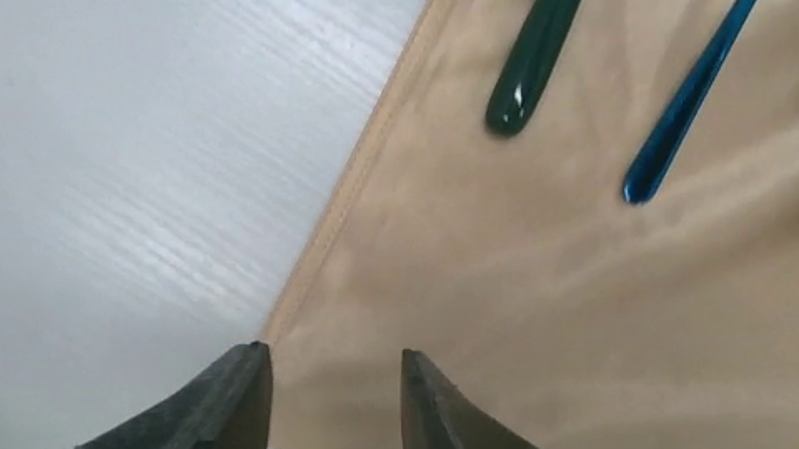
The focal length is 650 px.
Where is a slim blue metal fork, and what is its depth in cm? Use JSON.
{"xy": [650, 168], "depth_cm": 21.9}
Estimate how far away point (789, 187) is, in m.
0.217
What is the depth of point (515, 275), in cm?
22.8
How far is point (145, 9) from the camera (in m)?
0.223
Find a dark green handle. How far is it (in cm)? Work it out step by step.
Position in the image: (531, 64)
Endpoints: (537, 0), (573, 16)
Size in the image = sqrt((573 - 537)**2 + (16 - 0)**2) = 39 px
True size ~ 1.3 cm
Distance from the camera = focal length * true size / size in the image = 650 * 1.3 / 39 = 21.7 cm
